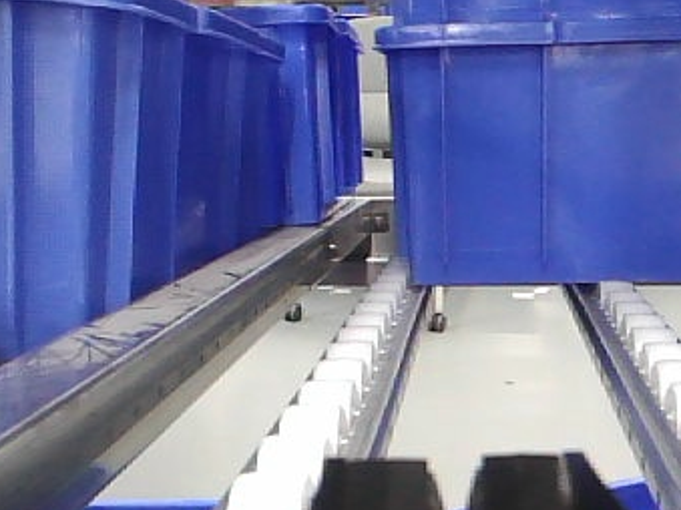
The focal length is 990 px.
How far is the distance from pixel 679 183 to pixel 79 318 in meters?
0.394

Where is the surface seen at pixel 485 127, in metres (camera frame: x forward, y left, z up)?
(0.650, -0.096, 0.085)

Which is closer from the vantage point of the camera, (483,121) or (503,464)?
(503,464)

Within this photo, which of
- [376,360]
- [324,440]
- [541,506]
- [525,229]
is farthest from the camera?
[525,229]

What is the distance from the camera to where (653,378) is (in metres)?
0.449

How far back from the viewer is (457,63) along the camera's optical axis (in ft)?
2.100

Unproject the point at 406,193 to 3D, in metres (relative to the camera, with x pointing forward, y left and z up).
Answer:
(0.665, -0.045, 0.041)

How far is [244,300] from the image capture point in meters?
0.599

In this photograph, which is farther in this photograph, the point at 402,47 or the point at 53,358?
the point at 402,47

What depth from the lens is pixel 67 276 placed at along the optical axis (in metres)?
0.442

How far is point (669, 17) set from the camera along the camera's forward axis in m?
0.609

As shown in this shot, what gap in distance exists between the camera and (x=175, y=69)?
515mm

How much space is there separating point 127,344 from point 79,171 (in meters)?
0.084

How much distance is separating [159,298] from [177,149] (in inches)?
3.61

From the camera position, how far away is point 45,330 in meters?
0.448

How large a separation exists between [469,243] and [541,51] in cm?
13.8

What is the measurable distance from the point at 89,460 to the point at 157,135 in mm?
184

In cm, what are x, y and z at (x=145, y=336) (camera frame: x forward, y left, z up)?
(41.6, 7.9, -3.3)

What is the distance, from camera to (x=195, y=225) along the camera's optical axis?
59.0 centimetres

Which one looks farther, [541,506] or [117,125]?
[117,125]

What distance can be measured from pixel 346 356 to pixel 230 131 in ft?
0.812

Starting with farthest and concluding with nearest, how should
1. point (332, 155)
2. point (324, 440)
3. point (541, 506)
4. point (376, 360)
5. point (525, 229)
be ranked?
point (332, 155)
point (525, 229)
point (376, 360)
point (324, 440)
point (541, 506)

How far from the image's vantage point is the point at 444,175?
26.16 inches
